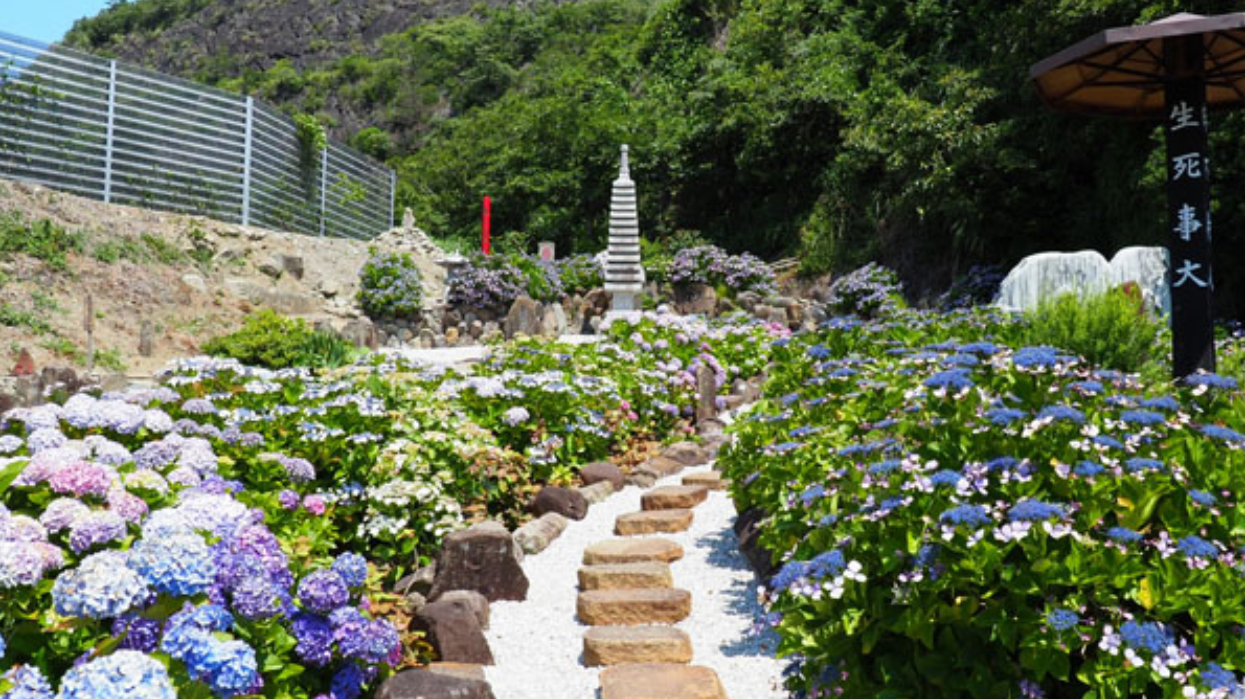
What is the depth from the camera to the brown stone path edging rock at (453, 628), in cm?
389.8
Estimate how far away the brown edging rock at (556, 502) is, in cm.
620.9
